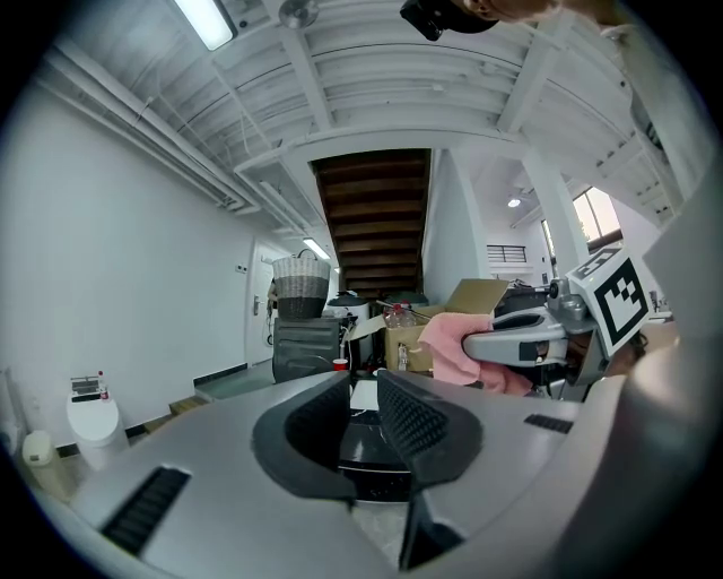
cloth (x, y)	(452, 345)
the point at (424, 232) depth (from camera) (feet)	7.2
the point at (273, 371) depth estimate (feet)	3.7
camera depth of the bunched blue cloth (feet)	no bunched blue cloth in view
